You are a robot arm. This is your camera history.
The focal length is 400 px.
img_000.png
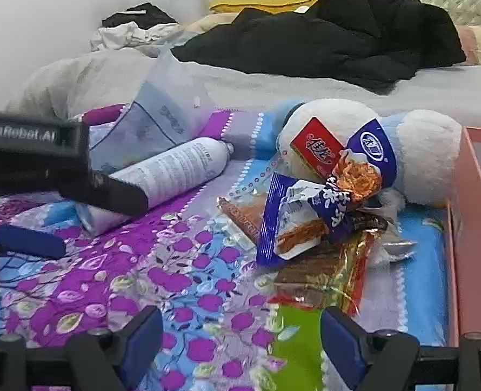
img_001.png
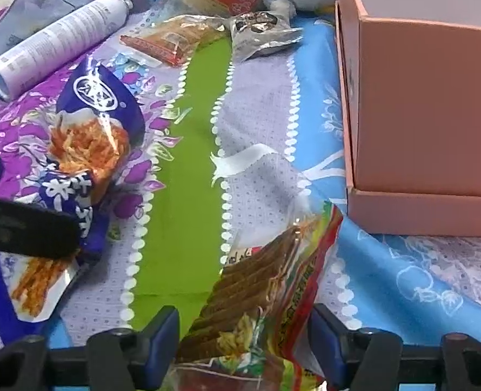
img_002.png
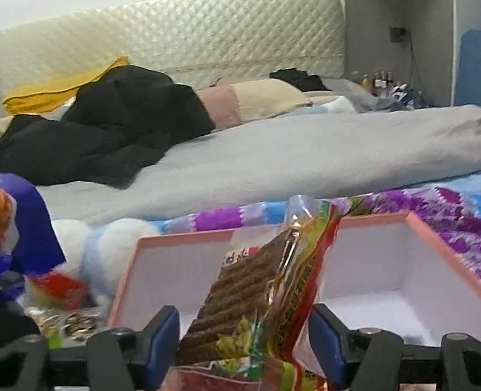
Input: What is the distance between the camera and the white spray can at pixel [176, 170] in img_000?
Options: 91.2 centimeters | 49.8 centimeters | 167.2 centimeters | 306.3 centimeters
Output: 49.8 centimeters
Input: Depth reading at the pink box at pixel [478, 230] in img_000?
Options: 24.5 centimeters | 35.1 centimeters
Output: 24.5 centimeters
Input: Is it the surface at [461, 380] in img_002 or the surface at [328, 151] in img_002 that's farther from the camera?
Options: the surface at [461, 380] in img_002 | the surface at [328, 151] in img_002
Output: the surface at [328, 151] in img_002
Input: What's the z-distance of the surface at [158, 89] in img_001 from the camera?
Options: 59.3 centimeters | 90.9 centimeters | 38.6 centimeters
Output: 38.6 centimeters
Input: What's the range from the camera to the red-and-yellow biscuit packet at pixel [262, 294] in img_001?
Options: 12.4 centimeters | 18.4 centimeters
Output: 12.4 centimeters
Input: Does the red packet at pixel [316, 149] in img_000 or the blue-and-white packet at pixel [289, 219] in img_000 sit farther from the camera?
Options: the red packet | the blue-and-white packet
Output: the red packet
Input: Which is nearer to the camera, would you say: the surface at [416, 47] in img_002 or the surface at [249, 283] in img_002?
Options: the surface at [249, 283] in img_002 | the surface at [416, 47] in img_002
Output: the surface at [249, 283] in img_002
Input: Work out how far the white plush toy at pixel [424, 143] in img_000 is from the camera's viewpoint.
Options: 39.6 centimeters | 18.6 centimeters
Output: 39.6 centimeters
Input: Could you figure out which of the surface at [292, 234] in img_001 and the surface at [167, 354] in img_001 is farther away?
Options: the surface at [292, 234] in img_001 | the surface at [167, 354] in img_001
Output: the surface at [292, 234] in img_001
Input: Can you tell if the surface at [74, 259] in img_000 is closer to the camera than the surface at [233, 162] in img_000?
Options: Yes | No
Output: Yes
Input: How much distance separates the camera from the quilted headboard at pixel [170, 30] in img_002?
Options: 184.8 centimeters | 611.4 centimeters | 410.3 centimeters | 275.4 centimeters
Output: 184.8 centimeters
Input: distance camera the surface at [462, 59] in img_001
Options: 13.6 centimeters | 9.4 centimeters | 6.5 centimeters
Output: 13.6 centimeters
